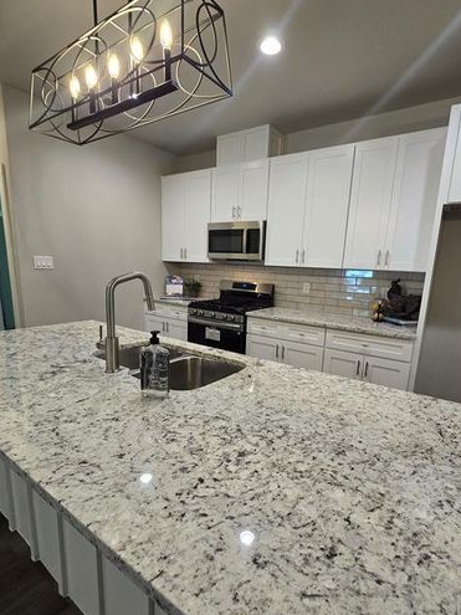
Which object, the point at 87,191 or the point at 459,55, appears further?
the point at 87,191

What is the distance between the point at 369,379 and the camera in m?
2.53

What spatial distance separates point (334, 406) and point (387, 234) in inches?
81.6

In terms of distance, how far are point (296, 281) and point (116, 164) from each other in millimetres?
2327

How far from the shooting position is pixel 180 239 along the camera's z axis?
411cm

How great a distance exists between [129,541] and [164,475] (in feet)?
0.56

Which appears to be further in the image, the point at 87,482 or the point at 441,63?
the point at 441,63

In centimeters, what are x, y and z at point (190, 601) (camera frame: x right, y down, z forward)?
(-5, 41, 43)

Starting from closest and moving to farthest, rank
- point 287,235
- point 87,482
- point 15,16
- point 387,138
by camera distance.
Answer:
point 87,482 < point 15,16 < point 387,138 < point 287,235

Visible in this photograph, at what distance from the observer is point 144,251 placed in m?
4.13

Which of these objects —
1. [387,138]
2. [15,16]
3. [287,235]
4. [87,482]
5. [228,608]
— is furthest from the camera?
[287,235]

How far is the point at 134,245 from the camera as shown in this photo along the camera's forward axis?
4.00 metres

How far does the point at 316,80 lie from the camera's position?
2548 mm

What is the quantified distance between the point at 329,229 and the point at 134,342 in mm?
2016

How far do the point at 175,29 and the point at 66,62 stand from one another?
868mm

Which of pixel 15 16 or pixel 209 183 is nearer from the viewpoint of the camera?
pixel 15 16

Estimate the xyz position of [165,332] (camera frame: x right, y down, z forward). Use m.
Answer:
(-0.75, 0.30, 3.88)

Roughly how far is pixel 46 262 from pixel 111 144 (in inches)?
57.6

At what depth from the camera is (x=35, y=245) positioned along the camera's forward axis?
121 inches

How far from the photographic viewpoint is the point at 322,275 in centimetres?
333

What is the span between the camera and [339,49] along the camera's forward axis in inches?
86.6

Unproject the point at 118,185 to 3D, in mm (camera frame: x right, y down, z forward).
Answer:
(-1225, -1323, 3768)

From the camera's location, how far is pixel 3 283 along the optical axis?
397cm
